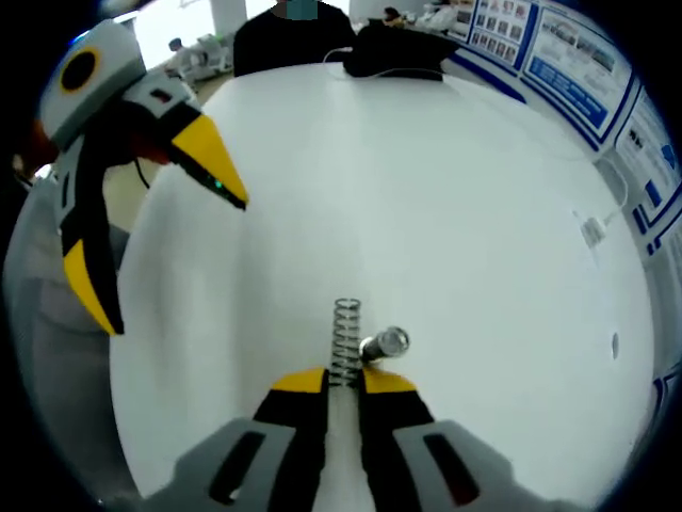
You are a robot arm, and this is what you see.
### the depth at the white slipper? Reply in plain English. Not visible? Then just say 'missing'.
missing

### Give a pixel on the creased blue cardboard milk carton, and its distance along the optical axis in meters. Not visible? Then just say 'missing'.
missing

### quick check: the spring or the spot at pixel (409, 155) closer to cam? Reply in plain English. Not visible? Then just say 'missing'.
That's the spring.

